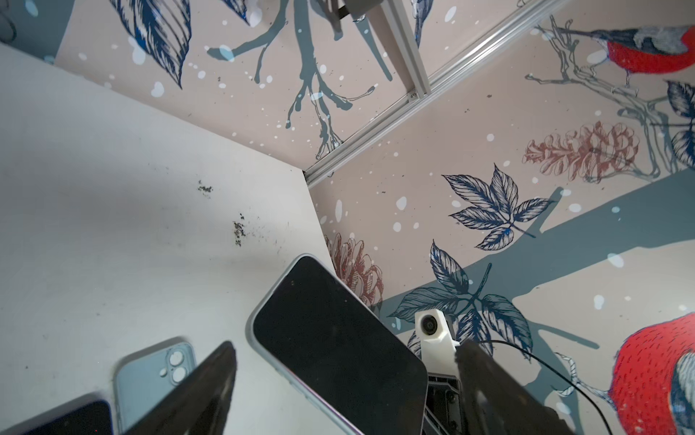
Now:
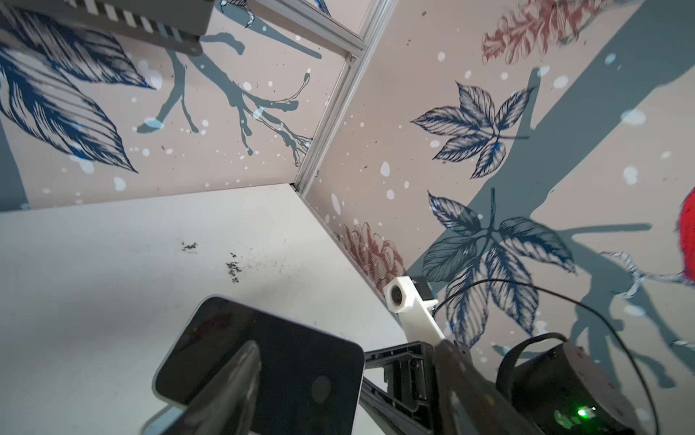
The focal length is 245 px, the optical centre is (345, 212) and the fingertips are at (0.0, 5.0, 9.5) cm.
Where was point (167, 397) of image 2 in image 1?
[260, 344]
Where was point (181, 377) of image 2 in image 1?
[273, 327]
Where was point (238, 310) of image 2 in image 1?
[331, 282]
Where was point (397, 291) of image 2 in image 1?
[431, 322]
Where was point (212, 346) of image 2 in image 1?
[306, 306]
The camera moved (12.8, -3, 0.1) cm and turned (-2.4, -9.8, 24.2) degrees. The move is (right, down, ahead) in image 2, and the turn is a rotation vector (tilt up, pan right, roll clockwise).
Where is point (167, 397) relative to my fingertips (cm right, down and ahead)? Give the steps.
Match in image 1: (260, 344)
Lens distortion: small
With the camera's turn undone = (260, 344) rotated by (2.4, 9.8, -24.2) degrees = (361, 342)
Parallax in x = 361 - 167 = 194 px
Pixels from centre = 361 - 345 = 16 px
Depth = (focal length * move right - pixels from centre * move ahead) / parallax = (245 * 12.8 - 16 * 0.1) / 194 = (3136 - 1.6) / 194 = 3134.4 / 194 = 16.2 cm
Right of the camera ~ -11.9 cm
Down from the camera ~ 11.5 cm
From the fingertips = (right, down, depth) - fingertips = (-11.9, 11.5, 16.2) - (0.0, 5.0, 9.5) = (-11.9, 6.5, 6.7) cm
Would closing now pinch that exact spot? no
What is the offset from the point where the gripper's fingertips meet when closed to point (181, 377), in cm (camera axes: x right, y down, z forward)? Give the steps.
Match in image 1: (273, 327)
Lens distortion: small
With the camera's turn undone = (273, 327) rotated by (2.4, 9.8, -24.2) degrees = (365, 323)
Parallax in x = 365 - 181 = 184 px
Pixels from centre = 365 - 345 = 20 px
Depth = (focal length * move right - pixels from centre * move ahead) / parallax = (245 * 12.8 - 20 * 0.1) / 184 = (3136 - 2) / 184 = 3134 / 184 = 17.0 cm
Right of the camera ~ -11.4 cm
Down from the camera ~ 10.7 cm
From the fingertips = (right, down, depth) - fingertips = (-11.4, 10.7, 17.0) - (0.0, 5.0, 9.5) = (-11.4, 5.7, 7.5) cm
Would closing now pinch that exact spot? no
